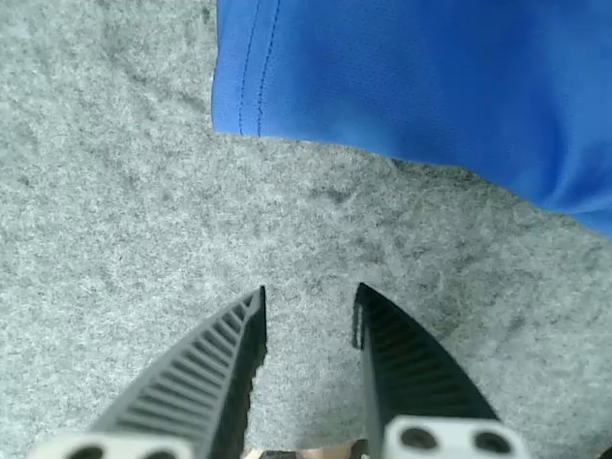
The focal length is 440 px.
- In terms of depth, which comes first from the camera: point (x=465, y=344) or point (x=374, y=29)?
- Point (x=374, y=29)
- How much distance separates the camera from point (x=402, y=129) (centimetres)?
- 17.0 cm
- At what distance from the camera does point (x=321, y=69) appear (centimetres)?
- 16.0 cm
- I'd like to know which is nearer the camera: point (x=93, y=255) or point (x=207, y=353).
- Point (x=207, y=353)
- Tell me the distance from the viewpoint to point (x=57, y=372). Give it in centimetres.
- 22.0 cm
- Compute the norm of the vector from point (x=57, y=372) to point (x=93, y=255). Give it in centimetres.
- 7.3 cm
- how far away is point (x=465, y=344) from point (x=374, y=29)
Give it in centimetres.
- 15.6 cm
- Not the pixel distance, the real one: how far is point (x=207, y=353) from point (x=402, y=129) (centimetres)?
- 11.4 cm
